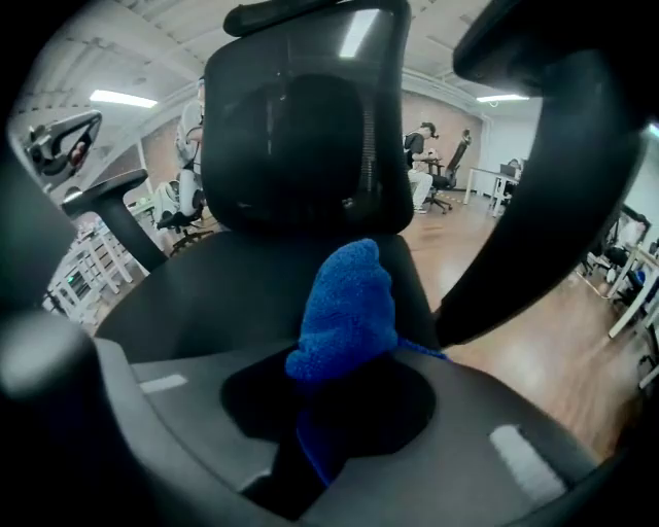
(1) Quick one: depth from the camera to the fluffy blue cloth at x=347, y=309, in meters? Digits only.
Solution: 0.076
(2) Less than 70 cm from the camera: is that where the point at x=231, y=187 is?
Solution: yes
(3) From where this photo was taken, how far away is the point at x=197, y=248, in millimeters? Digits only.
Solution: 304
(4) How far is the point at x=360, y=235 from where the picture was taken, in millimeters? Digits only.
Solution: 309
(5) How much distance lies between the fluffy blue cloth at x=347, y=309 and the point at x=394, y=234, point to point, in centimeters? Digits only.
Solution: 26.6
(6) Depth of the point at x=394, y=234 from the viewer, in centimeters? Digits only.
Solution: 30.0
